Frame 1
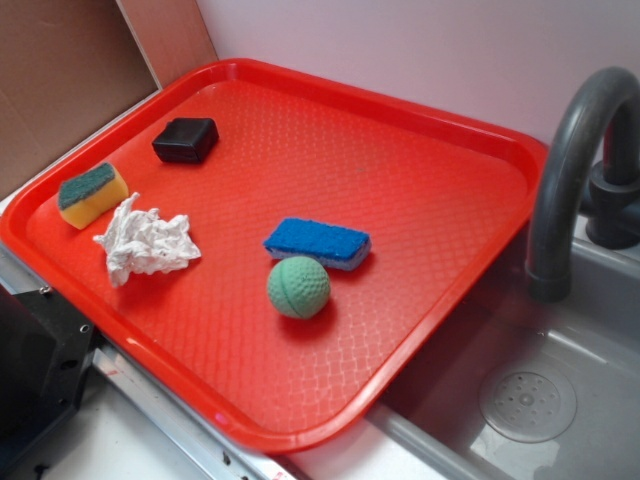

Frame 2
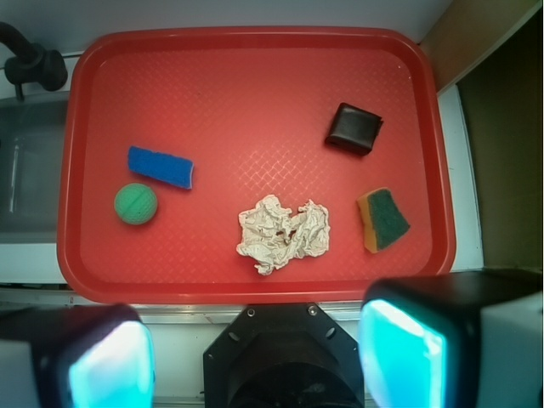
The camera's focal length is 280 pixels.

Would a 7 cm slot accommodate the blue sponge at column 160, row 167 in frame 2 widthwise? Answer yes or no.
yes
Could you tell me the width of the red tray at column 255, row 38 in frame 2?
41.5 cm
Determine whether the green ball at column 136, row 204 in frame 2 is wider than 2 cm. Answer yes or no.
yes
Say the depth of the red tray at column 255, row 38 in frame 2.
31.5 cm
